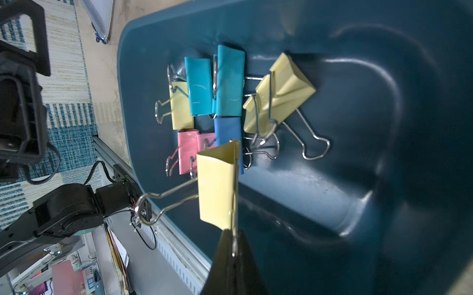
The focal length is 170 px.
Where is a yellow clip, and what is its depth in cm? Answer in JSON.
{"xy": [217, 160], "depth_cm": 10.4}
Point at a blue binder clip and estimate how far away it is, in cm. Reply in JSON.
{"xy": [229, 60], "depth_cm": 13.7}
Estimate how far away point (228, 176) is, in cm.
10.4
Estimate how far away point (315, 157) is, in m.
0.13
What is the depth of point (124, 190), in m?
0.39
